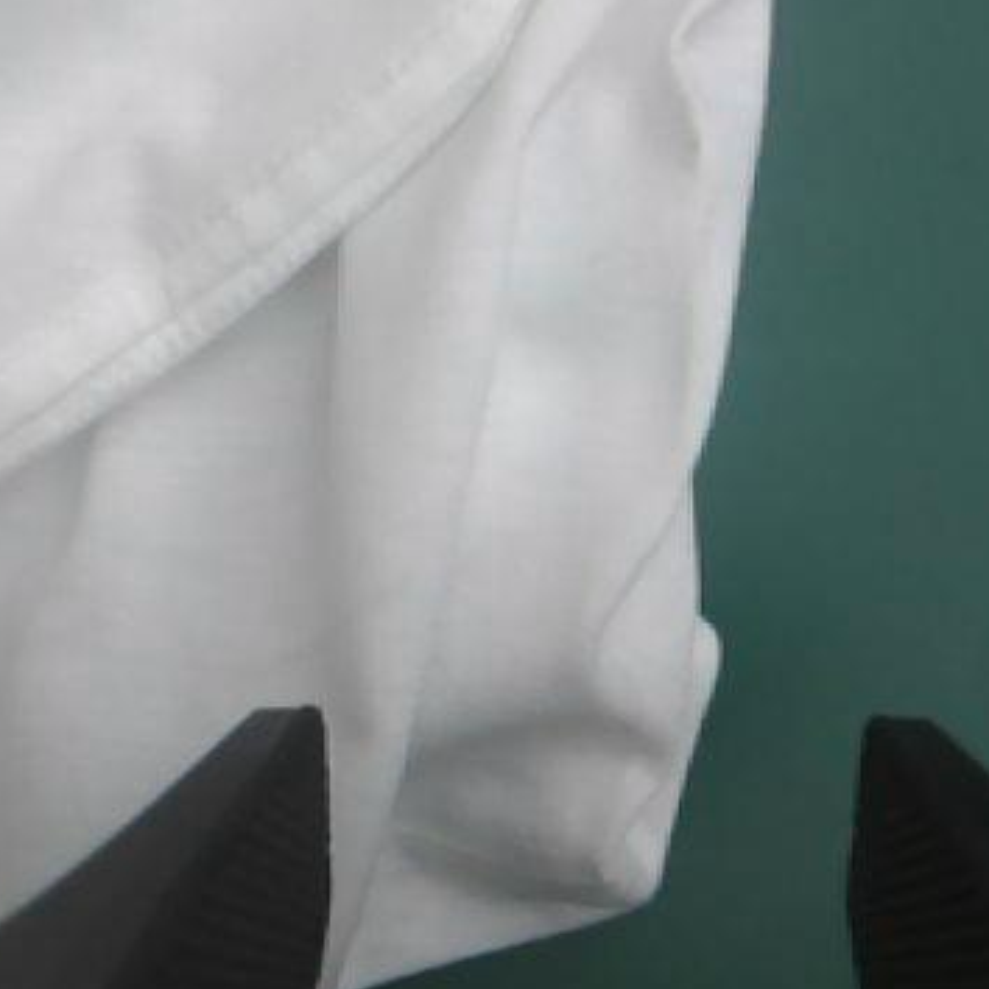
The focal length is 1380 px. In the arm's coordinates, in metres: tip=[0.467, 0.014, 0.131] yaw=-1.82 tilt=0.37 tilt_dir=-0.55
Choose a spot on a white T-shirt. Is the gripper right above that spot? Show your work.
White T-shirt: pixel (219, 241)
Spot straight below the gripper: (552, 726)
Error right in the picture ~ -0.039 m
Error up in the picture ~ 0.054 m
Picture right, in the arm's axes = (cos(yaw), sin(yaw)) = (cos(-1.82), sin(-1.82)) = (-0.247, -0.969)
Picture up, in the arm's axes = (-sin(yaw), cos(yaw)) = (0.969, -0.247)
Move = error right * picture right + error up * picture up = -0.039 * (-0.247, -0.969) + 0.054 * (0.969, -0.247) = (0.062, 0.024) m
New position = tip + move = (0.467, 0.014) + (0.062, 0.024) = (0.529, 0.038) m
Length of the move = sqrt(0.062**2 + 0.024**2) = 0.066 m
Lined up (within 0.02 m)? 0.066 >= 0.02, so no
